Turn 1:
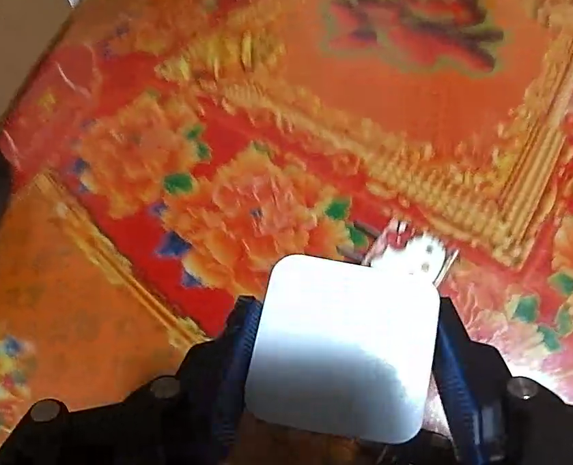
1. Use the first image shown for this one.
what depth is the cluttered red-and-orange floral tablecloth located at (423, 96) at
Maybe 23.1 centimetres.
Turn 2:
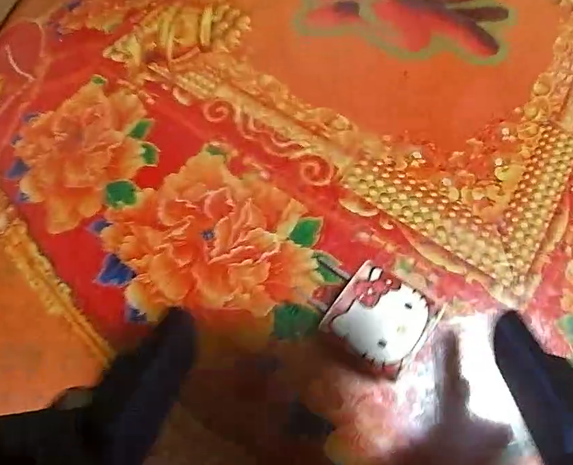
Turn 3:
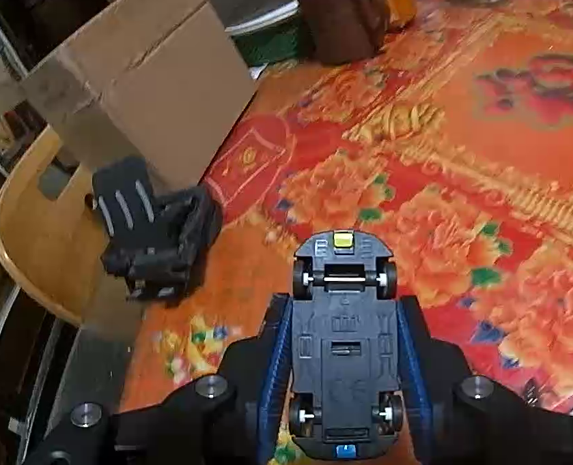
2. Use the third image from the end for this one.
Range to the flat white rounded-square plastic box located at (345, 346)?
About 10.7 centimetres from the camera.
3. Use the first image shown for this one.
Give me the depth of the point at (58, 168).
I'd say 26.3 centimetres.
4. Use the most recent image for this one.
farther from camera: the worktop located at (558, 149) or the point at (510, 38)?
The point at (510, 38) is the more distant one.
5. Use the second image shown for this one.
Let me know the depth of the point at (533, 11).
That's 20.1 centimetres.
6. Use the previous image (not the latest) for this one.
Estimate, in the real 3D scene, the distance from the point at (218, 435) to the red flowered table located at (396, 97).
It's about 16.9 centimetres.
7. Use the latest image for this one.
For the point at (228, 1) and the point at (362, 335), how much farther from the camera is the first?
That's about 43.3 centimetres.
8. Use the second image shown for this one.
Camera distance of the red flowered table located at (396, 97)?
Roughly 19.0 centimetres.
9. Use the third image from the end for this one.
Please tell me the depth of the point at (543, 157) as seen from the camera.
Looks like 19.6 centimetres.
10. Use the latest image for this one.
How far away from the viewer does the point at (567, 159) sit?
About 25.6 centimetres.
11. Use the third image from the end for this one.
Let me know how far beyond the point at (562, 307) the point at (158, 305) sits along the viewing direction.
About 4.2 centimetres.
